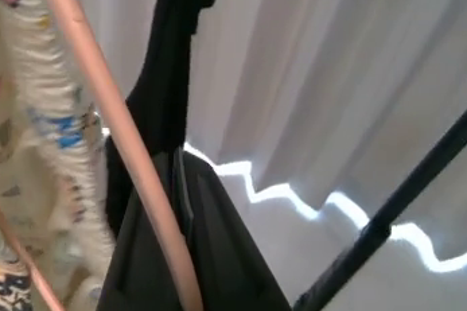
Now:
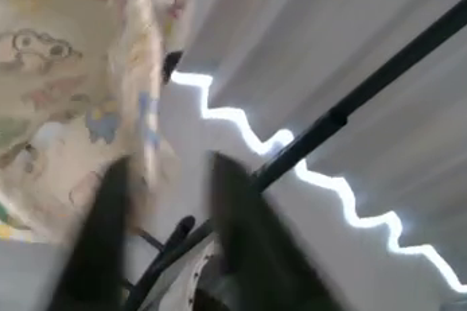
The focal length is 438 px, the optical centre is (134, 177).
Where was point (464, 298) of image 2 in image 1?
out of view
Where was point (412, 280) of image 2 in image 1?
out of view
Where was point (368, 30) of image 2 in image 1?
[384, 83]
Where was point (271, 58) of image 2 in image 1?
[298, 129]
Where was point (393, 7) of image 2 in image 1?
[402, 58]
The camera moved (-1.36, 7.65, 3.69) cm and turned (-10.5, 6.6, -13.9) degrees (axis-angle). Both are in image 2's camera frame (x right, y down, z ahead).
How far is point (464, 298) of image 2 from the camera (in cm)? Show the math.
In image 1: out of view, so can't triangulate
Depth ≈ 135.1 cm
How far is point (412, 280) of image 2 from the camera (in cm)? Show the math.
In image 1: out of view, so can't triangulate
Depth ≈ 137.2 cm
